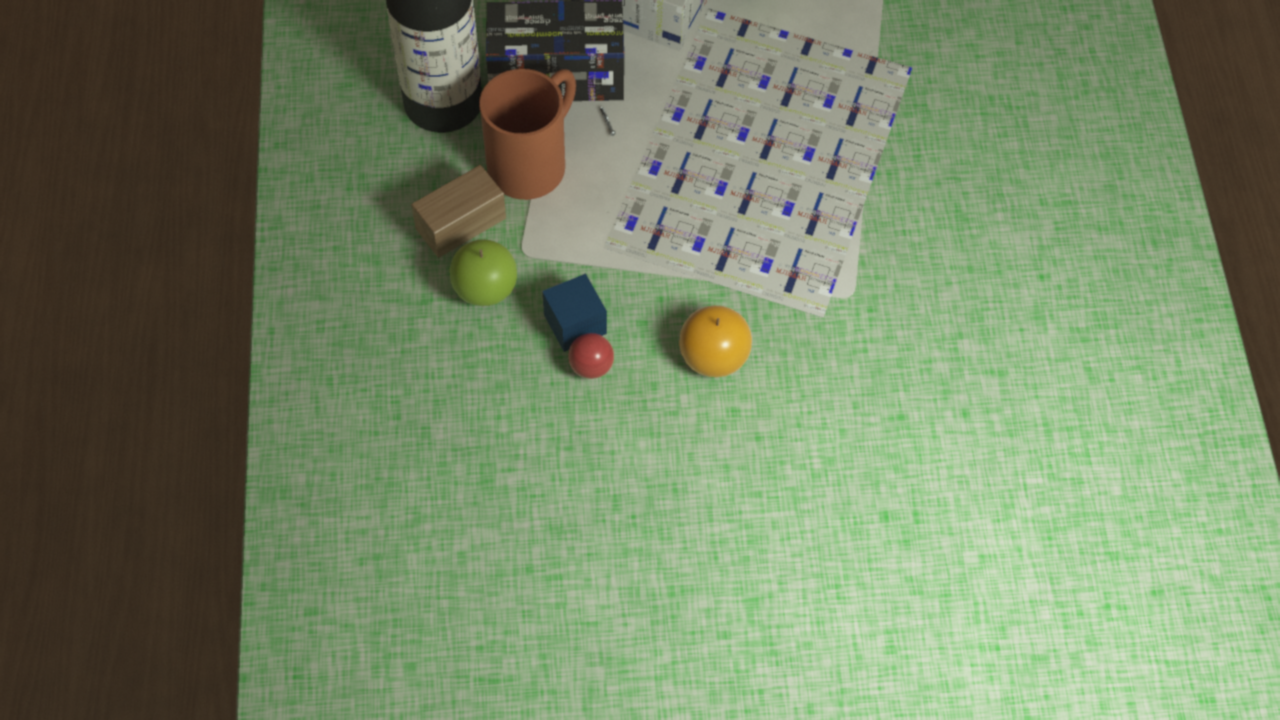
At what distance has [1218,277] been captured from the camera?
1.602 metres

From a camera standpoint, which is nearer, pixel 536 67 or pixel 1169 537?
pixel 1169 537

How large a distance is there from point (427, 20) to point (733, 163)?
321 millimetres

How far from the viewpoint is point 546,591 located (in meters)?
1.448

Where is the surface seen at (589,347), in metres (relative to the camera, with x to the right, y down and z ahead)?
(-0.043, -0.011, 1.512)

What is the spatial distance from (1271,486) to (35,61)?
72.43 inches

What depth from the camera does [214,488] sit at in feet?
7.331

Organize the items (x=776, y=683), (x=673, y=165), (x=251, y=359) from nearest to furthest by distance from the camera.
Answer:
(x=776, y=683)
(x=251, y=359)
(x=673, y=165)

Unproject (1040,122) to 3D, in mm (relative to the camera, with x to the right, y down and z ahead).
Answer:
(383, -227, 1681)

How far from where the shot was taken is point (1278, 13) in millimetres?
2627

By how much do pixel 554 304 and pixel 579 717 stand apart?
358 mm

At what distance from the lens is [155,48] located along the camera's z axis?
2562 millimetres

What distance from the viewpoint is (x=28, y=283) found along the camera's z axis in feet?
7.782

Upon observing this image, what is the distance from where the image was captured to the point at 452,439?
4.962 ft

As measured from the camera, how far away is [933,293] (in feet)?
5.214

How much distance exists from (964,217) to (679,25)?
12.85 inches

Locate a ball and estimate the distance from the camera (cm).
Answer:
(591, 356), 151.0 cm
